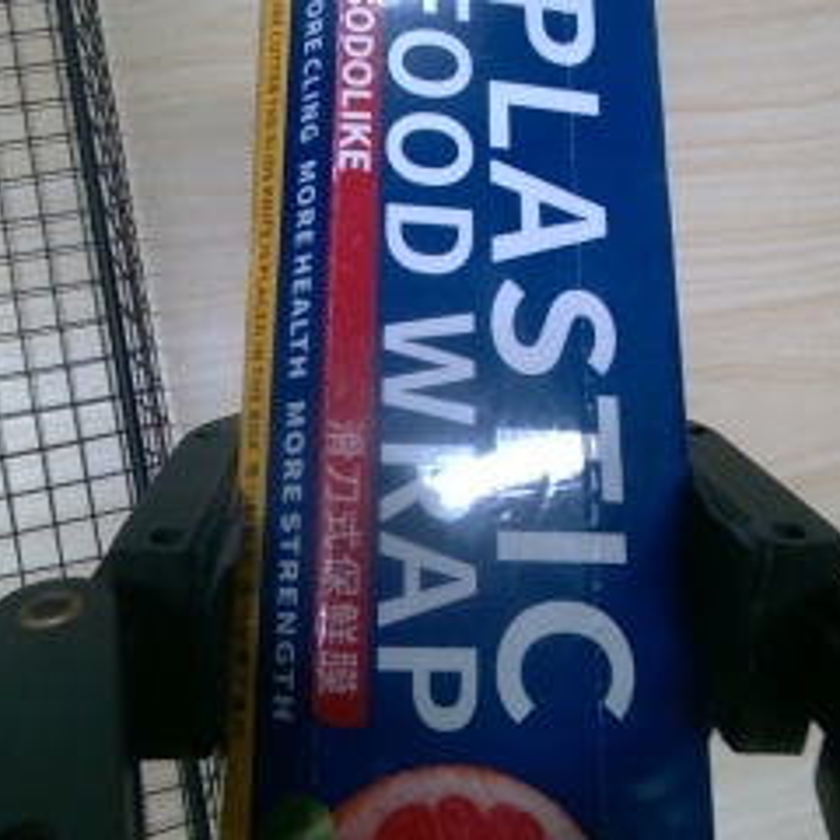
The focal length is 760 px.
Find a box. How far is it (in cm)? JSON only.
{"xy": [467, 691], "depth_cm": 8.0}
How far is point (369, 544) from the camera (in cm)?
8.2
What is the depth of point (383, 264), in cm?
8.9
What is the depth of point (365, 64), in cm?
9.4
